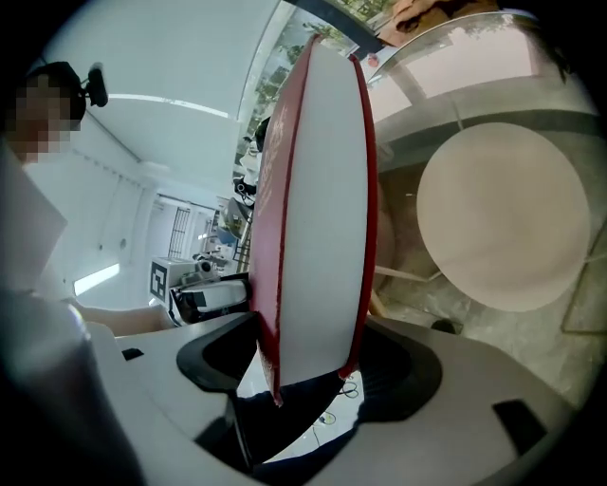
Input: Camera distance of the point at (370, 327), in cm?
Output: 6.5 centimeters
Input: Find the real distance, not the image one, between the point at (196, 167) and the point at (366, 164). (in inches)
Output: 97.3 inches
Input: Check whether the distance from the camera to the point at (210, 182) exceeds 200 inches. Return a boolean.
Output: False
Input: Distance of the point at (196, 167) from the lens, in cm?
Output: 164.3 centimeters
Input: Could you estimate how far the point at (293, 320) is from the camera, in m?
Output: 0.056 meters
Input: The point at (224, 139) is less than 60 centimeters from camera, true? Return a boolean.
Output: False
